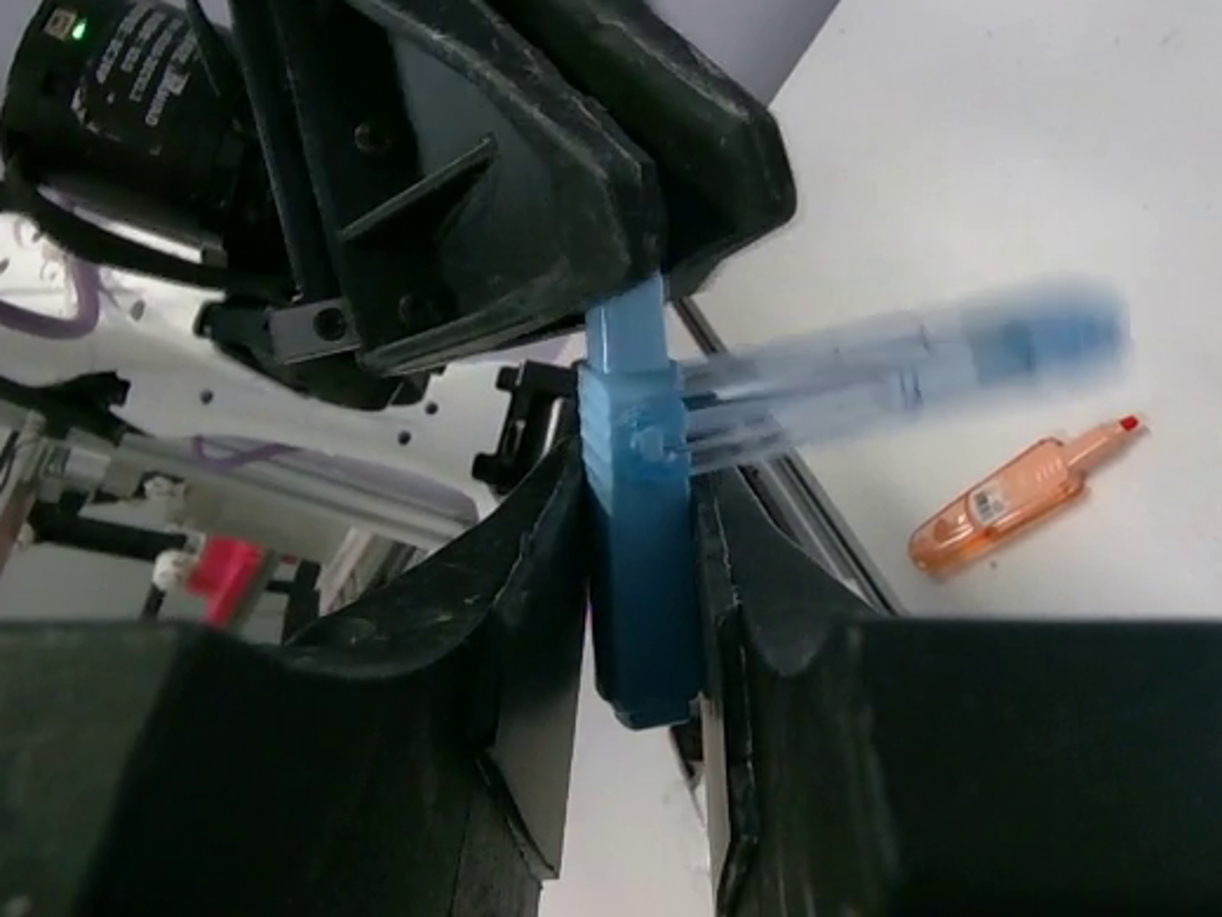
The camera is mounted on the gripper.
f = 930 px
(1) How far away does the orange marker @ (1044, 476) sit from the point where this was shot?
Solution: Around 37.1 cm.
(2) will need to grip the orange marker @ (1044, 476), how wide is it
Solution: roughly 2.5 cm
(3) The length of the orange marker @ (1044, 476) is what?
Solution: Somewhere around 11.2 cm.
